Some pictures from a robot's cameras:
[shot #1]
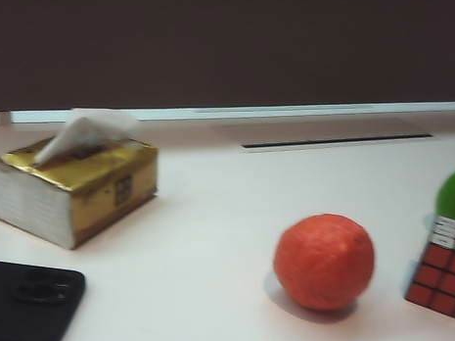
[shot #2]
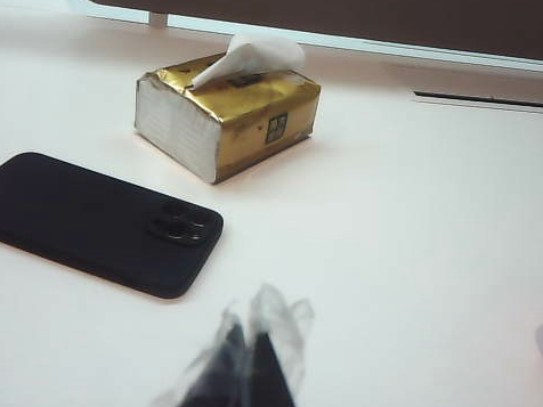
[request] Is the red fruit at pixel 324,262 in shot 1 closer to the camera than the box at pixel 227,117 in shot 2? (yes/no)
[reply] Yes.
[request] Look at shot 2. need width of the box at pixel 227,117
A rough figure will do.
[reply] 9 cm.
